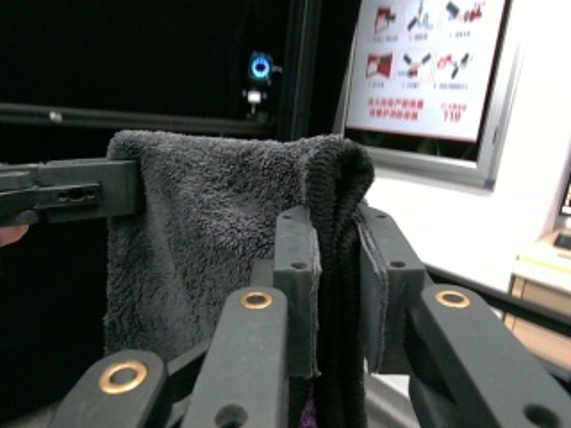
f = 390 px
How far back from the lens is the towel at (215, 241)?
around 14.3 cm

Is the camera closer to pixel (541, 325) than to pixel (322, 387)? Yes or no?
no

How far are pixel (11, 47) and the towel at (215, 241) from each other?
around 98.0 cm

